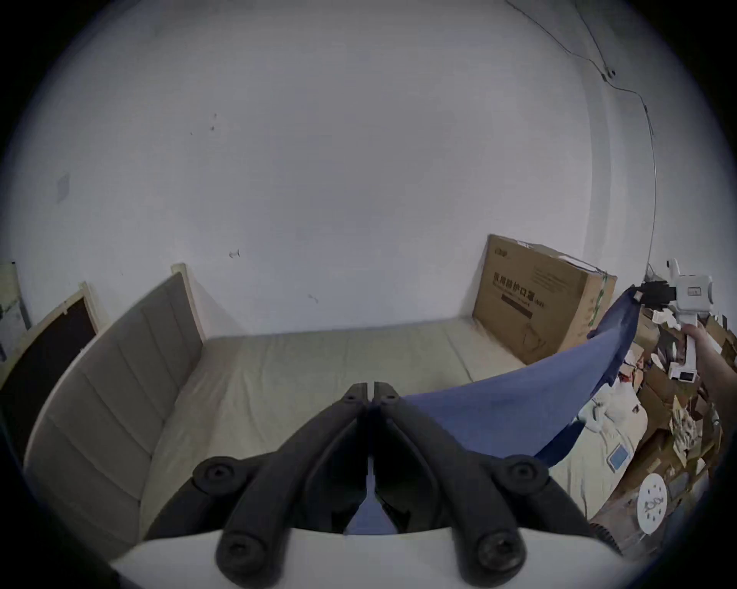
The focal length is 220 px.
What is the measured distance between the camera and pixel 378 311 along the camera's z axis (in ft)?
3.54

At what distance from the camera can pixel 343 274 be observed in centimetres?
95.4

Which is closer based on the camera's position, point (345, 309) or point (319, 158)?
point (319, 158)

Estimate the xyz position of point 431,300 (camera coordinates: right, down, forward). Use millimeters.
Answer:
(334, 24, 1132)

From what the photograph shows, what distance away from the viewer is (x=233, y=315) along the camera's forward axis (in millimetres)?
899

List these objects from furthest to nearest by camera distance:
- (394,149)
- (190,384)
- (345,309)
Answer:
1. (345,309)
2. (394,149)
3. (190,384)

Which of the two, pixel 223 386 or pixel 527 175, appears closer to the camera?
pixel 223 386

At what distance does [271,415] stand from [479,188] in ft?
4.29

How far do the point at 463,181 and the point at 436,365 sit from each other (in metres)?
0.85

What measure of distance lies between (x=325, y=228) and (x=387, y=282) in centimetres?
37.8

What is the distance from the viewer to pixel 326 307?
39.48 inches

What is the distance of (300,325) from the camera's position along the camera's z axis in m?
1.01

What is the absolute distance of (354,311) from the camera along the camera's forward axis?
1044mm

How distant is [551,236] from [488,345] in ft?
3.40

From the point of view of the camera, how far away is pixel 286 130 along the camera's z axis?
2.105 ft

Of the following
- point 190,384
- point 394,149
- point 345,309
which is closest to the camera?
point 190,384

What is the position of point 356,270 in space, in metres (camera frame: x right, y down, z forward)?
(-0.057, -0.110, 0.963)

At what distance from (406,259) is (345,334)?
45.7cm

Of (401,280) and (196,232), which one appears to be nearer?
(196,232)

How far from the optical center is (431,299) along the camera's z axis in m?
1.13

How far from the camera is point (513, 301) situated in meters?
0.94

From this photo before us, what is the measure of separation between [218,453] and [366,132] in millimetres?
1210

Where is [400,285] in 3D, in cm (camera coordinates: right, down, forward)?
(15.3, -4.7, 105.0)
